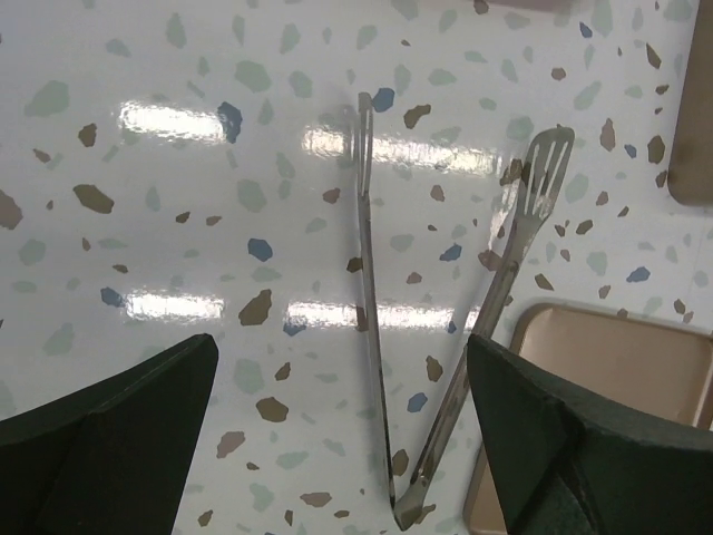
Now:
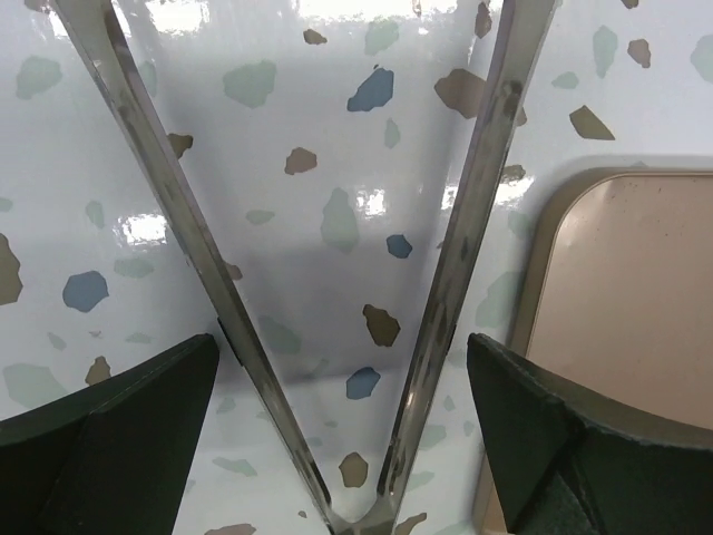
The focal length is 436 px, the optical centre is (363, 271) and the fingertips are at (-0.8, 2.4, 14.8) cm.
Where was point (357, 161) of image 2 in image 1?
[438, 282]
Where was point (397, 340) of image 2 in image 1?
[440, 379]
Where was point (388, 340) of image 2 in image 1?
[435, 378]
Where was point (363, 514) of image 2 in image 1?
[401, 495]
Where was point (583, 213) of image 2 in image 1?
[538, 323]
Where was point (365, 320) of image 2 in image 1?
[426, 364]
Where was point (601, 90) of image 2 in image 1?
[548, 268]
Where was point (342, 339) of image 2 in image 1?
[412, 373]
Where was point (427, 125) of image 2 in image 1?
[472, 271]
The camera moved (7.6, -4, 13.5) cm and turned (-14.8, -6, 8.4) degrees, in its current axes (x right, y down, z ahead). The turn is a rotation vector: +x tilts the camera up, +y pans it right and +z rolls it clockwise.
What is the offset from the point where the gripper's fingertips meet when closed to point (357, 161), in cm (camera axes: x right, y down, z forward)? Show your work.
Same point in image 1: (438, 282)
Lens distortion: small
Corrected for the turn = (438, 282) rotated by (14.8, 6, -8.4) degrees = (482, 151)
Disparity in x = 482 − 357 = 125 px
Pixels from centre = 482 − 363 = 119 px
Depth = (focal length × move right − pixels from centre × move ahead) / disparity = (436 × 7.6 − 119 × 13.5) / 125 = (3313.6 − 1606.5) / 125 = 1707.1 / 125 = 13.7 cm
Right of the camera = (x − centre x) × depth / focal length = (357 − 363) × 13.7 / 436 = -0.2 cm
Down from the camera = (y − centre y) × depth / focal length = (161 − 271) × 13.7 / 436 = -3.5 cm
From the fingertips = (right, down, depth) − fingertips = (-0.2, -3.5, 13.7) − (-0.8, 2.4, 14.8) = (0.6, -5.9, -1.1) cm
Between the fingers? no
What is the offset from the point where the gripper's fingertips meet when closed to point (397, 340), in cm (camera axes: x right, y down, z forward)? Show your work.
Same point in image 1: (440, 379)
Lens distortion: small
Corrected for the turn = (440, 379) rotated by (14.8, 6, -8.4) degrees = (492, 250)
Disparity in x = 492 − 397 = 95 px
Pixels from centre = 492 − 363 = 129 px
Depth = (focal length × move right − pixels from centre × move ahead) / disparity = (436 × 7.6 − 129 × 13.5) / 95 = (3313.6 − 1741.5) / 95 = 1572.1 / 95 = 16.5 cm
Right of the camera = (x − centre x) × depth / focal length = (397 − 363) × 16.5 / 436 = 1.3 cm
Down from the camera = (y − centre y) × depth / focal length = (340 − 271) × 16.5 / 436 = 2.6 cm
From the fingertips = (right, down, depth) − fingertips = (1.3, 2.6, 16.5) − (-0.8, 2.4, 14.8) = (2.1, 0.2, 1.7) cm
Between the fingers? maybe
